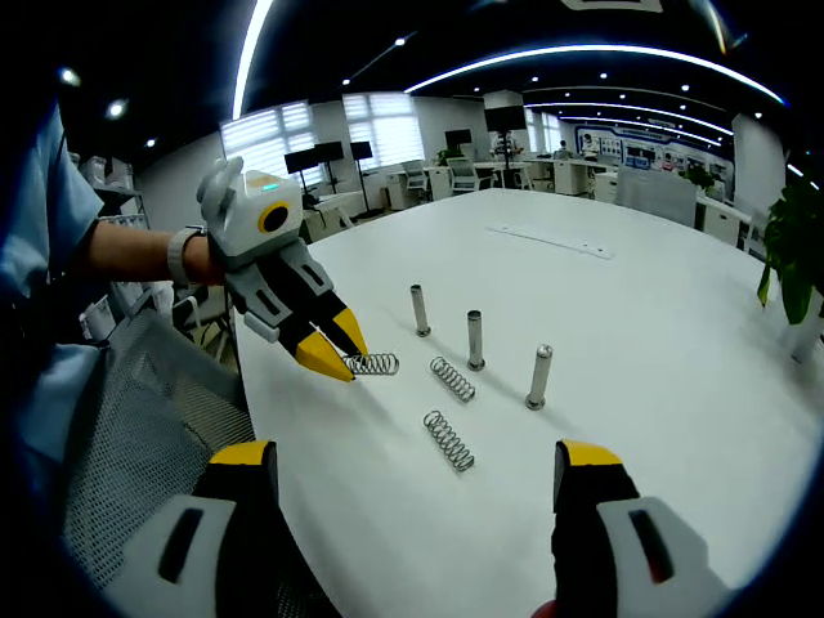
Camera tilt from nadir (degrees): 59
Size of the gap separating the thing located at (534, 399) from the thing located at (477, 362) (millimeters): 57
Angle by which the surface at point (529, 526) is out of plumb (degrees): 90
